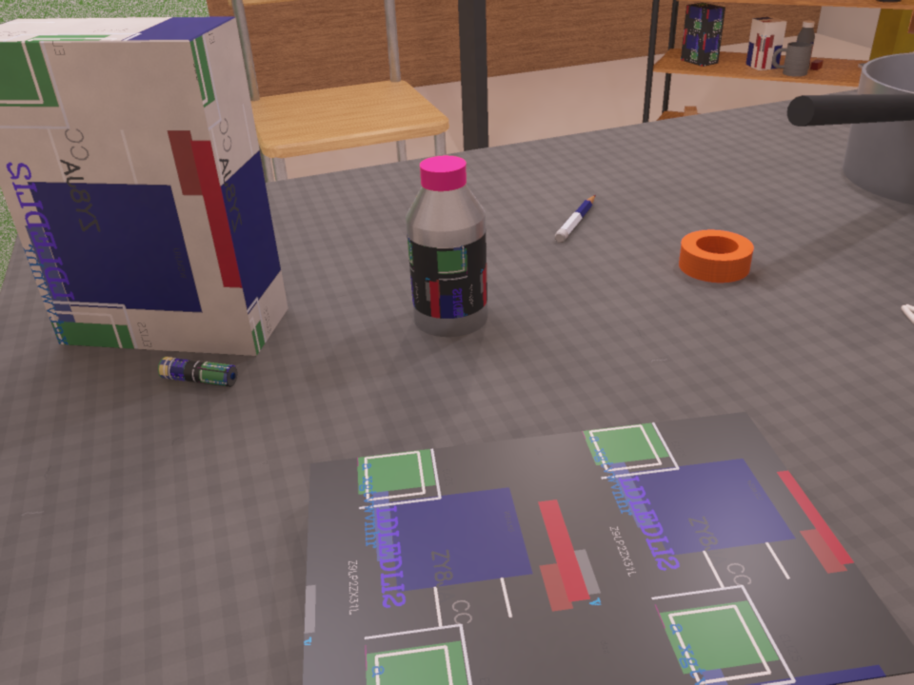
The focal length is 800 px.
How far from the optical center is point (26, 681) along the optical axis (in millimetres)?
342

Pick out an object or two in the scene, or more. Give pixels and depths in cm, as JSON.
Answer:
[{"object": "battery", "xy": [197, 371], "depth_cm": 51.5}, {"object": "pencil", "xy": [573, 220], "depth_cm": 69.2}]

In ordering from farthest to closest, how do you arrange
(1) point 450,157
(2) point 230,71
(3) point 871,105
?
(3) point 871,105
(1) point 450,157
(2) point 230,71

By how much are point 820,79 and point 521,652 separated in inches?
89.69

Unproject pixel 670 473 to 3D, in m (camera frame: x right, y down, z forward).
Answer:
(0.106, 0.065, 0.397)

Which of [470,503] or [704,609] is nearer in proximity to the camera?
[704,609]

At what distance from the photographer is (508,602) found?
1.100 feet

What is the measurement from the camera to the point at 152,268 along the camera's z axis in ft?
1.712

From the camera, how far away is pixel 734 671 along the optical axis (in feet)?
0.998

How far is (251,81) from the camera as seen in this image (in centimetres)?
203.8

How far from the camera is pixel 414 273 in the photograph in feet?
1.790

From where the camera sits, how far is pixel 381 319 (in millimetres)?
583

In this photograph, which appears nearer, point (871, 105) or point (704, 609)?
point (704, 609)

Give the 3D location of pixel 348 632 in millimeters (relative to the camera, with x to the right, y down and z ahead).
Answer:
(-44, 118, 326)

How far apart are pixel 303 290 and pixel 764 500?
38.0 centimetres

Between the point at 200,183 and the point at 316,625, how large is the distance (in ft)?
0.915

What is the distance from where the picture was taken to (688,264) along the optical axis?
61.5 cm

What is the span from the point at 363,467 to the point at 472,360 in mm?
146
